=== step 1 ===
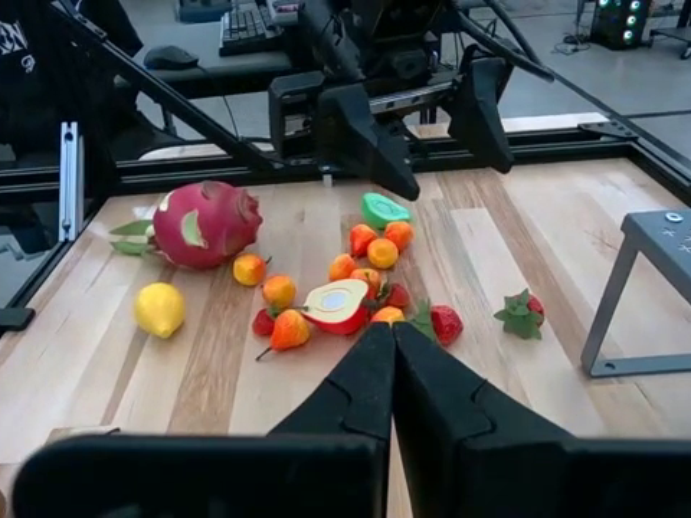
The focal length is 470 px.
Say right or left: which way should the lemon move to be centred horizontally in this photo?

right

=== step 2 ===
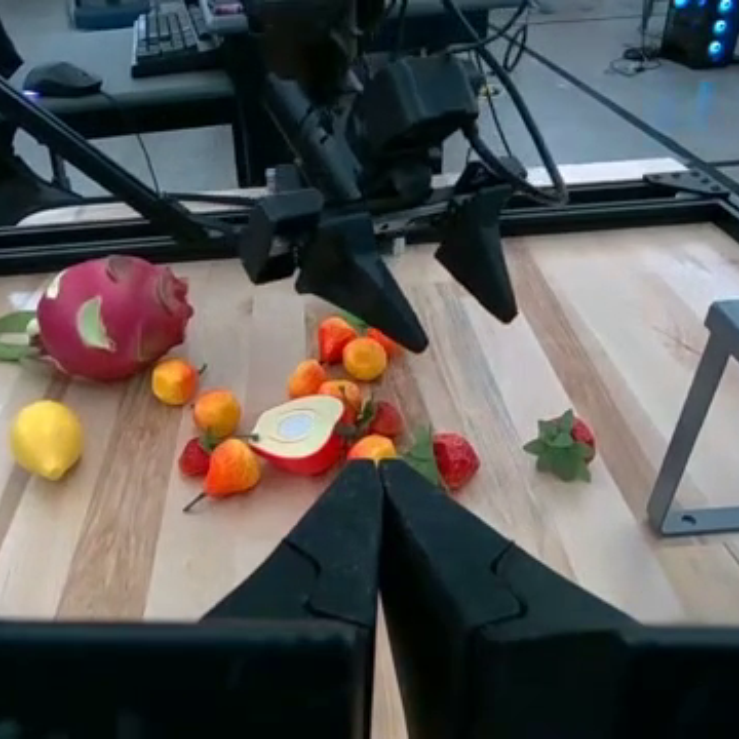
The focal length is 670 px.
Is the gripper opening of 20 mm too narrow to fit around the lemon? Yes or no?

yes

